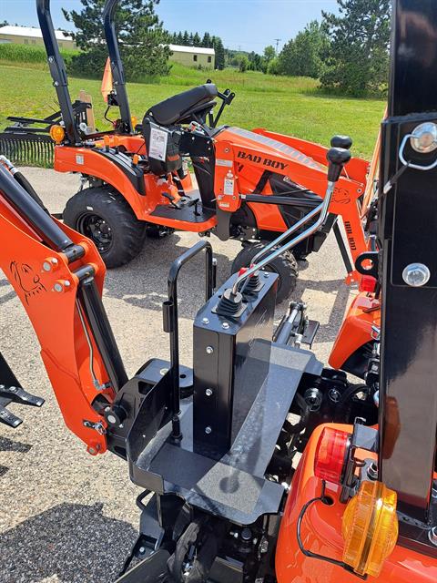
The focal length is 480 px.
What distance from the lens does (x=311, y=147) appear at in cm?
559

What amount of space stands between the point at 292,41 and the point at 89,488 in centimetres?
5996

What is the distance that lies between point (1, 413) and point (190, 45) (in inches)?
3367

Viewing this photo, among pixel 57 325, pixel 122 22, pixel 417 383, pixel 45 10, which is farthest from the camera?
pixel 122 22

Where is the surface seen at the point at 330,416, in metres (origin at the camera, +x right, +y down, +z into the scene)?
(0.52, 0.59, 2.25)

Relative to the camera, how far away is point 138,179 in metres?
5.17

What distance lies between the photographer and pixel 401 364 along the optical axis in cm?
113

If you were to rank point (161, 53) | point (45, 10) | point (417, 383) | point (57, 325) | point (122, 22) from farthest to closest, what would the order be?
1. point (161, 53)
2. point (122, 22)
3. point (45, 10)
4. point (57, 325)
5. point (417, 383)

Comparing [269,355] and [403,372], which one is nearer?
[403,372]

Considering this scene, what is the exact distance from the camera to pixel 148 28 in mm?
37531

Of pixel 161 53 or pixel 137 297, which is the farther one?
pixel 161 53

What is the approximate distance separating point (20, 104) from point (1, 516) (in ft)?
71.3

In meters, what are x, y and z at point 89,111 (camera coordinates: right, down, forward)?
(-2.38, -3.32, 8.87)

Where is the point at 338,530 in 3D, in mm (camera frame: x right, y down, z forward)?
(330, 659, 1324)

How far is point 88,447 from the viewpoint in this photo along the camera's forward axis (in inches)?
91.9

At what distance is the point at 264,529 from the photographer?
178cm

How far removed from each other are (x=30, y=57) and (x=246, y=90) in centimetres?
2355

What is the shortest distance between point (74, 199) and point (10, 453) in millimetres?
3253

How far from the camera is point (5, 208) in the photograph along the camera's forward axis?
204cm

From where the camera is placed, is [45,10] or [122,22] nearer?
[45,10]

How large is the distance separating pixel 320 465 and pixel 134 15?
39.3 metres

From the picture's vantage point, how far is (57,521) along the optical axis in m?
2.49

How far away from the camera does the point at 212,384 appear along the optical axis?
70.6 inches
